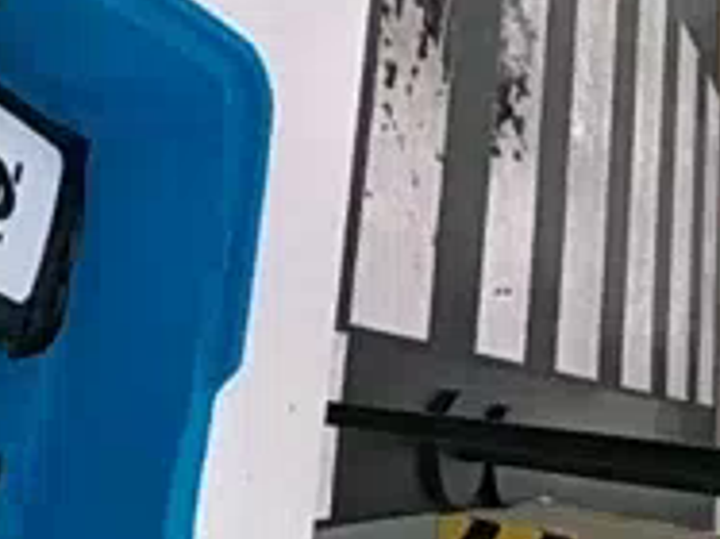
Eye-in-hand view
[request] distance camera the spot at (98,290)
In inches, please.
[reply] It's 12.1 inches away.
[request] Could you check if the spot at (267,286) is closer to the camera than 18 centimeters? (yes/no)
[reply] No.
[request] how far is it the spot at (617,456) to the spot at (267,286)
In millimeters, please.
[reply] Just about 1085 millimeters.
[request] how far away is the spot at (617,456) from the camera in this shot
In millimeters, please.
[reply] Estimated at 1376 millimeters.
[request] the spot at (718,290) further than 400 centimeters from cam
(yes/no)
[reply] Yes.
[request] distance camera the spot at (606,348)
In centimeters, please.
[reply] Estimated at 371.7 centimeters.
